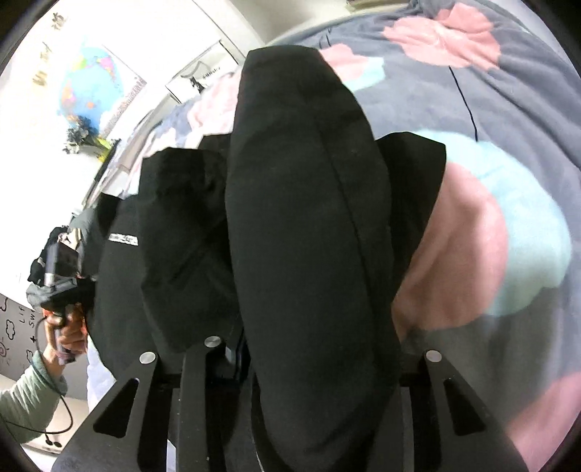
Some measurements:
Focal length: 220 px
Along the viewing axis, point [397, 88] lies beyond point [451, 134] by 5.0 cm.
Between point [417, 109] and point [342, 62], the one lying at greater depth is point [342, 62].
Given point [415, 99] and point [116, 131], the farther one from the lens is point [116, 131].
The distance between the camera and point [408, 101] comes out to 16.4 cm.
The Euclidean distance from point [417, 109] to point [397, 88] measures 5.3 cm.
